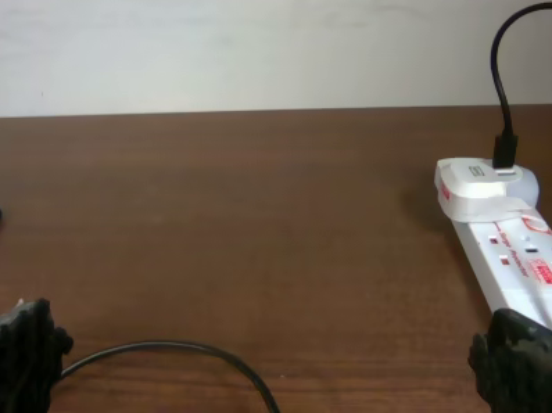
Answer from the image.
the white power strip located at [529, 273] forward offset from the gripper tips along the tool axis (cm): 17.3
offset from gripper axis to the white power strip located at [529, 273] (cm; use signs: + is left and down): -17.1, 12.3
